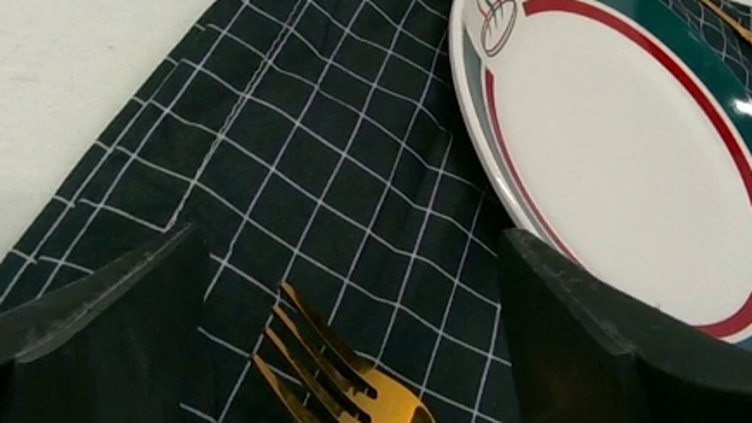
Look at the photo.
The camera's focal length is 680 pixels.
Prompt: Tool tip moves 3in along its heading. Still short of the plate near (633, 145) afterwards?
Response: yes

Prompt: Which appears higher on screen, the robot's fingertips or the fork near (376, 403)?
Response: the robot's fingertips

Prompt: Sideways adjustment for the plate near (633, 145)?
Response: right by 113mm

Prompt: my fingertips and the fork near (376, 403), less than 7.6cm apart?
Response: yes

